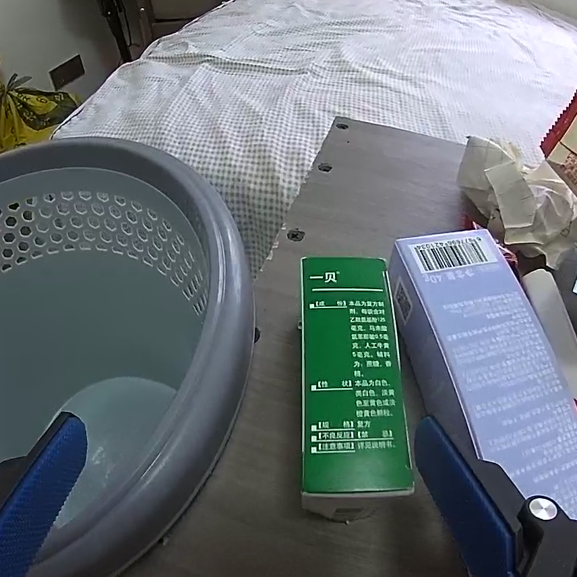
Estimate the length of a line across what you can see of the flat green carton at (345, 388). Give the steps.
Physical size ~ 3.0 cm
Edges: (300, 389), (402, 388)
Size in pixels = sqrt((402 - 300)**2 + (389 - 388)**2) = 102 px
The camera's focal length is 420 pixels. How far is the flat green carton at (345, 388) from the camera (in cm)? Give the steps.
Depth = focal length * physical size / size in pixels = 420 * 3.0 / 102 = 12.4 cm
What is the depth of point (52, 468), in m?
0.090
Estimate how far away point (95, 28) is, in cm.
127.4
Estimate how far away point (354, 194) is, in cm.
20.6
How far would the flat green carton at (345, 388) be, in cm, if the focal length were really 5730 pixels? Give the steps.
Depth = focal length * physical size / size in pixels = 5730 * 3.0 / 102 = 168.5 cm
